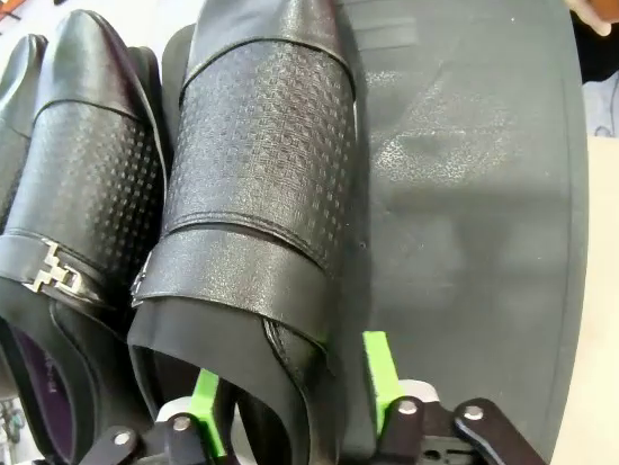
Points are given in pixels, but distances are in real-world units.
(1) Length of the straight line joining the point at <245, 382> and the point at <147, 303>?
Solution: About 44 millimeters.
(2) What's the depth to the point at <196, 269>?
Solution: 119 millimeters or so.
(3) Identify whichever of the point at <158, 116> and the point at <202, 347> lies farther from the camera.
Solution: The point at <158, 116> is the more distant one.
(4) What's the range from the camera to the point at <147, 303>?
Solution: Roughly 120 millimeters from the viewpoint.
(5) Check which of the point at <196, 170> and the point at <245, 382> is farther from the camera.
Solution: Probably the point at <196, 170>.
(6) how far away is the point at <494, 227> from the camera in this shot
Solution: Depth: 167 millimeters.
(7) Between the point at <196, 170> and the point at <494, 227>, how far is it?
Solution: That's roughly 126 millimeters.
